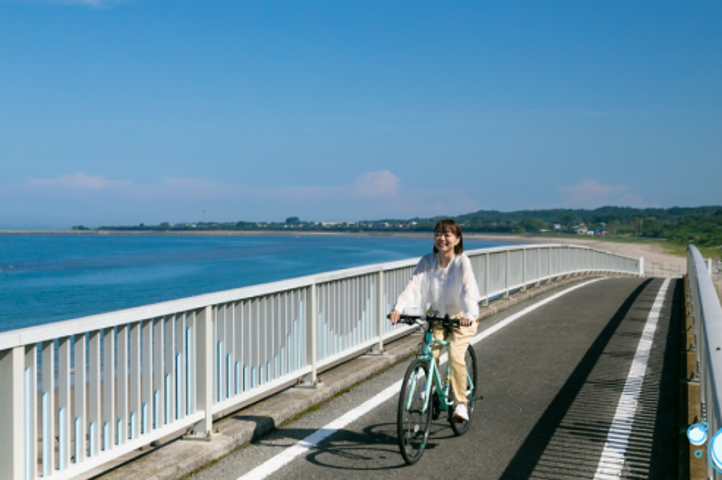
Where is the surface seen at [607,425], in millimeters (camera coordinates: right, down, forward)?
(2179, 1640, 7340)

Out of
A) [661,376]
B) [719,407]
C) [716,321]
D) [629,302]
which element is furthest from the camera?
[629,302]

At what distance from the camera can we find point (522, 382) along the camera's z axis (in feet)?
30.8

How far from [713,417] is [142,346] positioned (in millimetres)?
4028

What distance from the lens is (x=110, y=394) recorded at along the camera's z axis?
5.32 m

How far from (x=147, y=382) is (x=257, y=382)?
5.56 feet

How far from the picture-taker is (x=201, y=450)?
20.4 ft

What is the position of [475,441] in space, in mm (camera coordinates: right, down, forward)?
(949, 1672, 6884)

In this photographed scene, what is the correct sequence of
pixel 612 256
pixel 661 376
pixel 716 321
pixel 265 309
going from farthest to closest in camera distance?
pixel 612 256, pixel 661 376, pixel 265 309, pixel 716 321

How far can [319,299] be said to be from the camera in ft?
29.3

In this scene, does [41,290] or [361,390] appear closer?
[361,390]

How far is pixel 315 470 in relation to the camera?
19.7ft

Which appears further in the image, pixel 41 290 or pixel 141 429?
pixel 41 290

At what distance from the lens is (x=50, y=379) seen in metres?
4.97

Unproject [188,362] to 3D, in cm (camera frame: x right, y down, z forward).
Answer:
(-136, 96, 649)

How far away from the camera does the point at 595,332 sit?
43.9 ft

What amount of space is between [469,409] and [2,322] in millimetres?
47037

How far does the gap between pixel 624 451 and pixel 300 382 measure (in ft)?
11.5

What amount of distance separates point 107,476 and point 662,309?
542 inches

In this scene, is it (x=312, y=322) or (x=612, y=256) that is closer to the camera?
(x=312, y=322)

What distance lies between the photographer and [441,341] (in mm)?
6562

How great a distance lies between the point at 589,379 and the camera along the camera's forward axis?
9.45 metres

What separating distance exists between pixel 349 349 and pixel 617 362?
354 centimetres
